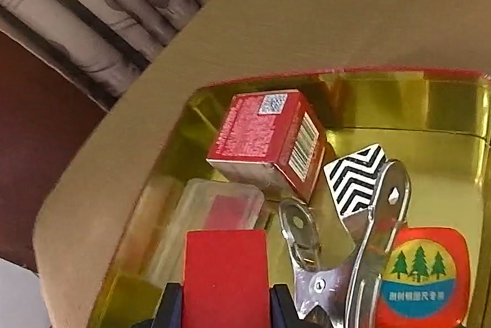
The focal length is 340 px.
If I nudge the zigzag block at pixel x=358, y=176 away from the red block at pixel x=225, y=307, which way does it travel in the photo, left or right? Answer: right
Counting items across the picture from one side, which side, right or left, should you count from for the zigzag block at pixel x=358, y=176 to be counted after the red block at pixel x=225, y=307? Answer: left
